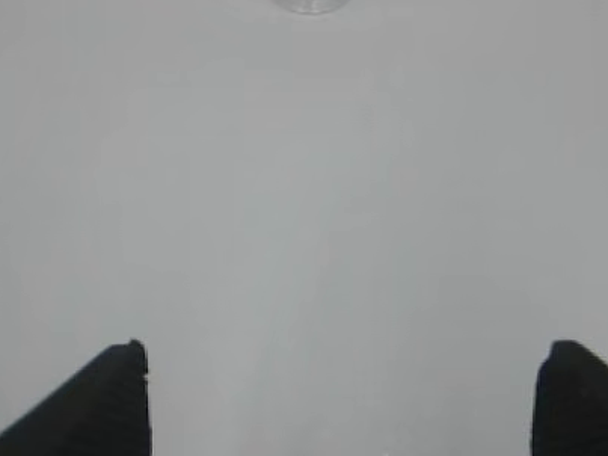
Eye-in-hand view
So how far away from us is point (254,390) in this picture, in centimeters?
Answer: About 35.4 cm from the camera.
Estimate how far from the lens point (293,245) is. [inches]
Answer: 15.8 in from the camera.
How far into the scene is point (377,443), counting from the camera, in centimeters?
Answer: Point (377,443) sits about 33.7 cm away.
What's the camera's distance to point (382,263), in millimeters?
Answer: 391 mm.
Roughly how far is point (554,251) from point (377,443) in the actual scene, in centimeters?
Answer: ~14.1 cm
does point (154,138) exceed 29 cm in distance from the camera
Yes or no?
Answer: Yes.
